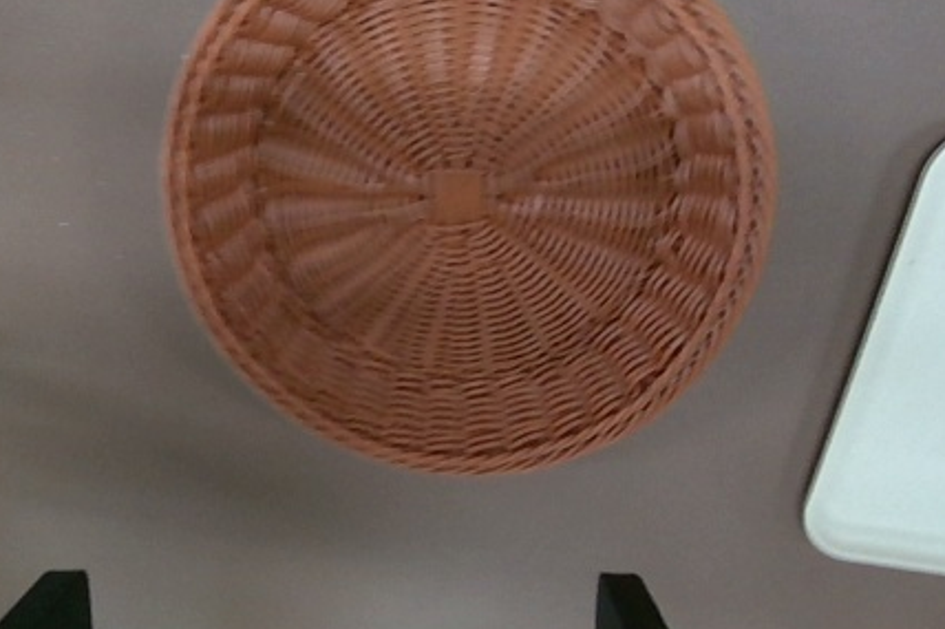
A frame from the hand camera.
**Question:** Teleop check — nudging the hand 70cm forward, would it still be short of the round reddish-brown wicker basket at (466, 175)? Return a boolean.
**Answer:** False

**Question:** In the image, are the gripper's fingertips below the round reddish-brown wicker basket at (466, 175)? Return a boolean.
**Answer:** True.

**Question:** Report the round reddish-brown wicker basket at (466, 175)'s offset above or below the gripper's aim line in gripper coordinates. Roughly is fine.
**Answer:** Shift 7cm up.

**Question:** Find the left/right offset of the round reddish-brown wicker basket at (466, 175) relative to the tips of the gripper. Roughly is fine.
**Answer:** Something like 4cm right.

